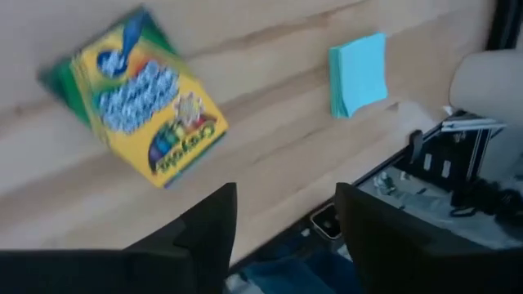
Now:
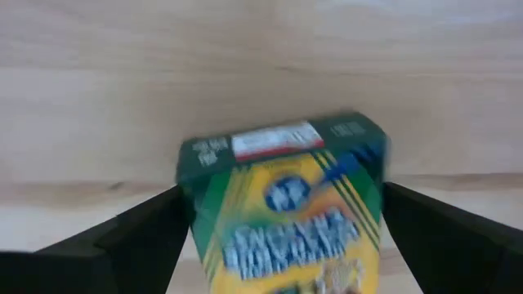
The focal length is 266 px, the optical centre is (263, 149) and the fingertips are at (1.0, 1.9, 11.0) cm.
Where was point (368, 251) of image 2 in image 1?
[193, 83]
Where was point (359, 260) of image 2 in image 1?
[194, 92]
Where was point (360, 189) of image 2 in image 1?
[158, 41]
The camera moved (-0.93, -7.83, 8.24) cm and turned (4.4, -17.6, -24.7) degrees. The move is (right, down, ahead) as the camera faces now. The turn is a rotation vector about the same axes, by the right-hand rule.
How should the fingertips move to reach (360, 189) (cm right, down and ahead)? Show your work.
Same point in image 1: (158, 41)
Lens distortion: small
Without the rotation = (158, 41) rotated by (-4.4, 17.6, 24.7) degrees = (290, 53)
Disparity in y = 53 - 189 = -136 px
Pixels from centre = 53 - 149 = -96 px
Depth = (focal length · move down - pixels from centre · move ahead) / disparity = (266 · (-7.83) - (-96) · 8.24) / (-136) = (-2082.78 - (-791.04)) / (-136) = -1291.74 / (-136) = 9.5 cm
Right of the camera = (x - centre x) · depth / focal length = (360 - 263) · 9.5 / 266 = 3.5 cm
Down from the camera = (y - centre y) · depth / focal length = (189 - 149) · 9.5 / 266 = 1.4 cm
From the fingertips = (right, down, depth) - fingertips = (3.5, 1.4, 9.5) - (1.0, 1.9, 11.0) = (2.5, -0.5, -1.5) cm
Is that point where the fingertips would close? maybe
